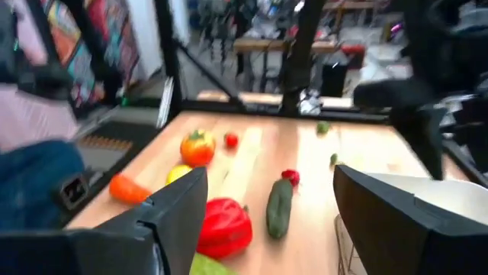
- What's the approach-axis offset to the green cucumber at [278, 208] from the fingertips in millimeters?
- Approximately 234 millimetres
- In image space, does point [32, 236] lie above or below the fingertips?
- Below
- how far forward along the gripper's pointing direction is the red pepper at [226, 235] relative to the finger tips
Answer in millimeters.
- Approximately 167 millimetres
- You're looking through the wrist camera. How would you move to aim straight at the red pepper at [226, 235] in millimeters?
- 34 millimetres to the left / 183 millimetres down
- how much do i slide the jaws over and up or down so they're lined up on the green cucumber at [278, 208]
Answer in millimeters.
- 44 millimetres to the right / 190 millimetres down
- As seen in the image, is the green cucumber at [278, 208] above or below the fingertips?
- Below
